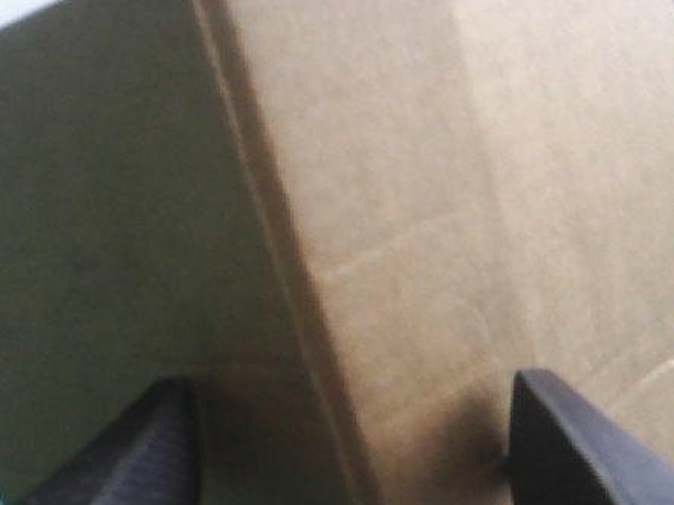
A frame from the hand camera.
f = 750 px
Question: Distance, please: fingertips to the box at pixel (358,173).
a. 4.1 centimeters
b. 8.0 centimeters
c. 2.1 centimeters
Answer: a.

